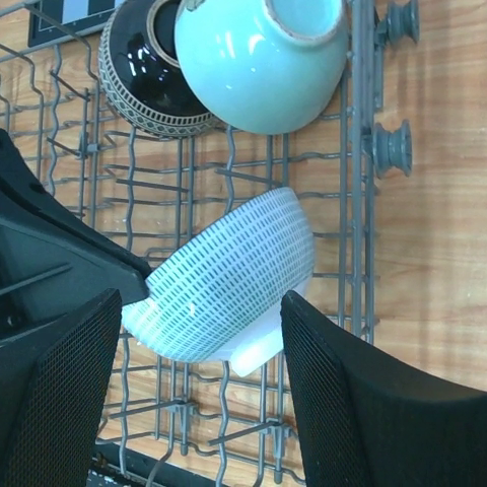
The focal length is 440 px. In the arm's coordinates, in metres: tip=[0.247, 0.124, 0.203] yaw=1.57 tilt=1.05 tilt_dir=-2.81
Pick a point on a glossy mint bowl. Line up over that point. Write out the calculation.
Glossy mint bowl: pixel (261, 48)
Going straight down, the gripper lands at: (246, 295)
Offset right in the picture ≈ -0.016 m (measured parallel to the ground, though from here the point appears right of the landing spot)
Offset up in the picture ≈ 0.136 m
Picture right, in the arm's axes = (cos(yaw), sin(yaw)) = (cos(1.57), sin(1.57)) = (0.001, 1.000)
Picture up, in the arm's axes = (-sin(yaw), cos(yaw)) = (-1.000, 0.001)
Move = offset right × picture right + offset up × picture up = -0.016 × (0.001, 1.000) + 0.136 × (-1.000, 0.001) = (-0.136, -0.016) m
Target = tip + move = (0.247, 0.124) + (-0.136, -0.016) = (0.111, 0.108) m
Distance to move = √((-0.136)² + (-0.016)²) = 0.137 m
Lined up already (within 0.02 m)? 0.137 ≥ 0.02, so no
